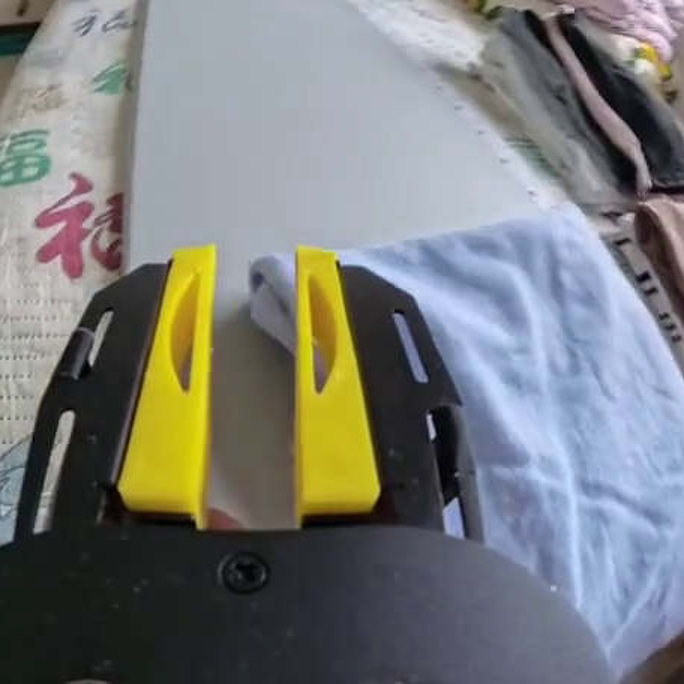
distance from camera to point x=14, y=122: 0.32m
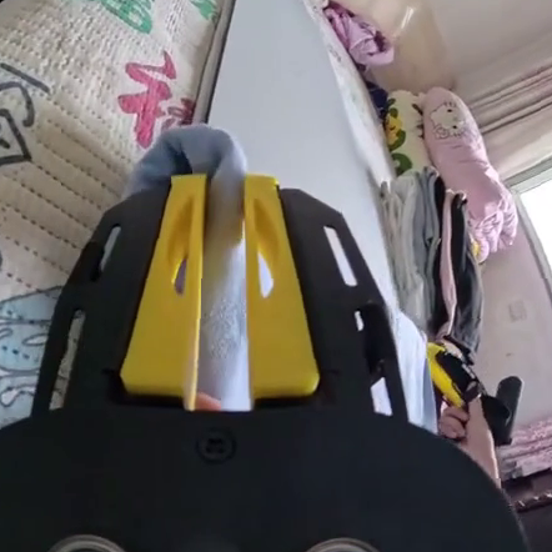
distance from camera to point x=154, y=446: 0.05m
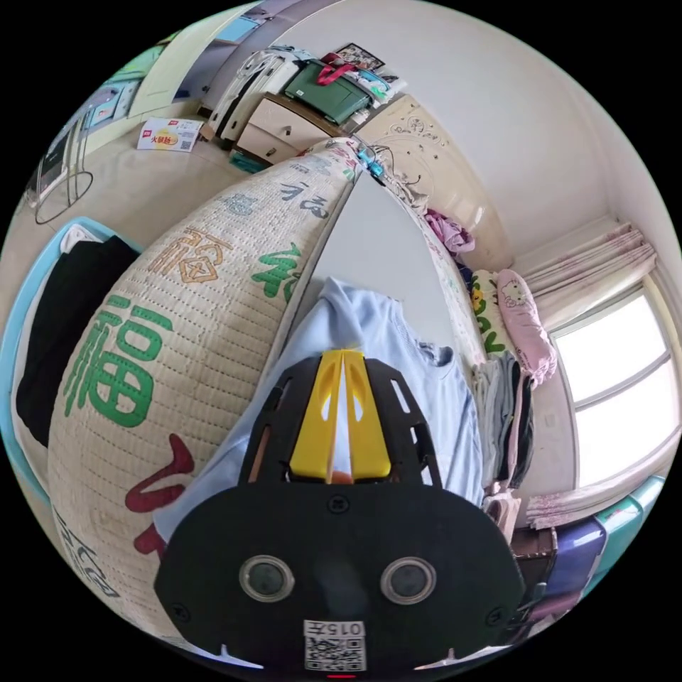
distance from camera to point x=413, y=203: 1.11m
